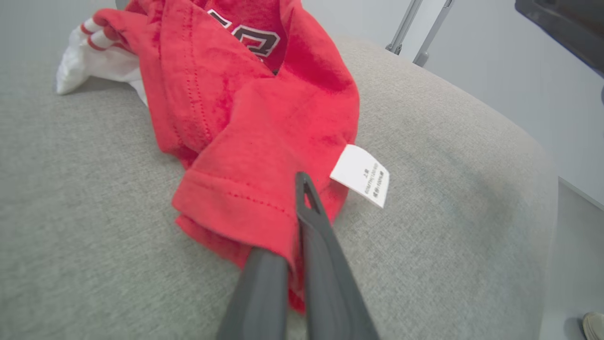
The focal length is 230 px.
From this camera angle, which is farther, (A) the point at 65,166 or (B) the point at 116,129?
(B) the point at 116,129

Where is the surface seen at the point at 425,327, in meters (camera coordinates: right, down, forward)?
(0.066, 0.087, 0.120)

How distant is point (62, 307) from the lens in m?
0.086

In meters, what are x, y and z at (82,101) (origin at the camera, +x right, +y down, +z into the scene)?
(-0.157, -0.045, 0.159)

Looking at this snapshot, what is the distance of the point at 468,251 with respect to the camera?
0.525ft

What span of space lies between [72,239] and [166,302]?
0.175ft

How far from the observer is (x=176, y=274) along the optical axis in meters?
0.104

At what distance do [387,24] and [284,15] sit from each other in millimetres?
975

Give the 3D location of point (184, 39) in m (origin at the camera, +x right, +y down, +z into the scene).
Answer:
(-0.067, -0.072, 0.130)

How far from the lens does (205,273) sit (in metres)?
0.108

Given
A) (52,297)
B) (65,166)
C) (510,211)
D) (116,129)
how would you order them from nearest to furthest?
(52,297) → (65,166) → (116,129) → (510,211)

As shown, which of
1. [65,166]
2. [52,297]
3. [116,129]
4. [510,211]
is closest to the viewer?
[52,297]

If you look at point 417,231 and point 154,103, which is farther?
point 417,231

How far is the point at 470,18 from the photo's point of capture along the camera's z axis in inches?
34.38

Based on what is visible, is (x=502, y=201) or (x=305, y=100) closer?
(x=305, y=100)

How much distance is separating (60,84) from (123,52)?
53 millimetres

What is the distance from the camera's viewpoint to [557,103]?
0.702 metres

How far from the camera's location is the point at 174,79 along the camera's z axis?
4.81 inches

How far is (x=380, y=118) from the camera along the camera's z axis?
0.800 feet

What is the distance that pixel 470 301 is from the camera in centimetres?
13.6

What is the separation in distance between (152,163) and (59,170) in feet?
0.149

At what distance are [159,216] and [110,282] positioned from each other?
1.33 inches

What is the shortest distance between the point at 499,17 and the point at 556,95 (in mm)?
336
